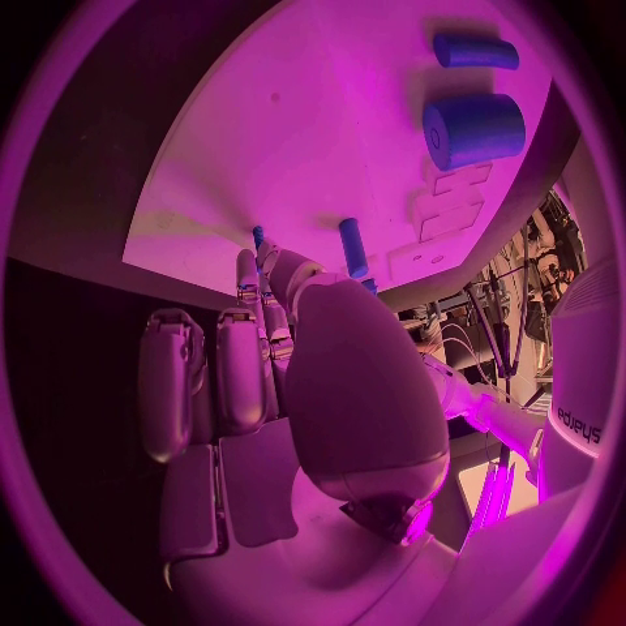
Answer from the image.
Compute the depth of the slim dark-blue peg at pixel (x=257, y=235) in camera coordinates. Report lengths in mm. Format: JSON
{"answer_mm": 129}
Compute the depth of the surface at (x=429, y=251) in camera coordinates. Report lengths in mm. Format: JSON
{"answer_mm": 207}
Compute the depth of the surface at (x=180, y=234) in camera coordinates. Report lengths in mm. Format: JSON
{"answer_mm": 125}
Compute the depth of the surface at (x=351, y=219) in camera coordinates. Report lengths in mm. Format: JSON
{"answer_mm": 135}
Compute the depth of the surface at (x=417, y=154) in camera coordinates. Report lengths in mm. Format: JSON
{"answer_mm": 91}
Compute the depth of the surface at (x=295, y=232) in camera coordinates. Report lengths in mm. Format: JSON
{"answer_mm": 157}
